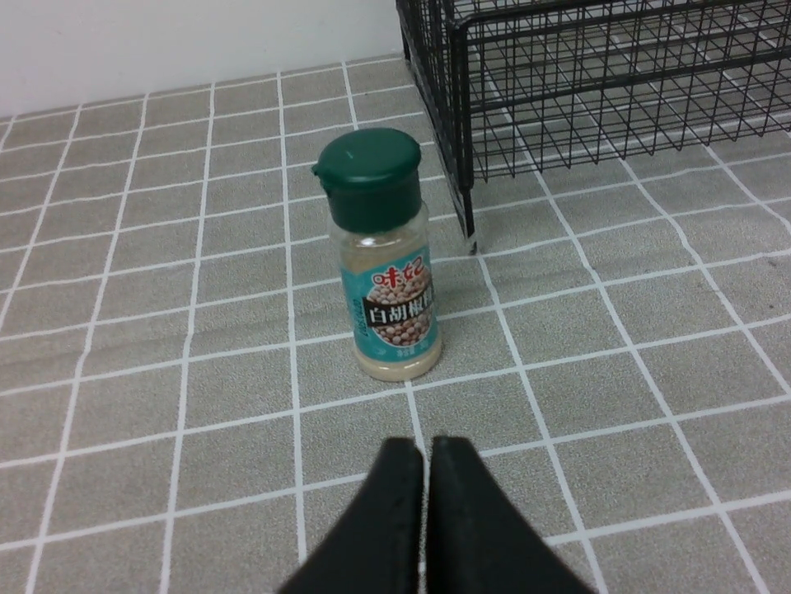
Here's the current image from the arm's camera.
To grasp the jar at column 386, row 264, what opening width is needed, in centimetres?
3 cm
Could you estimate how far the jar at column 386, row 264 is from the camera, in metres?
0.27 m
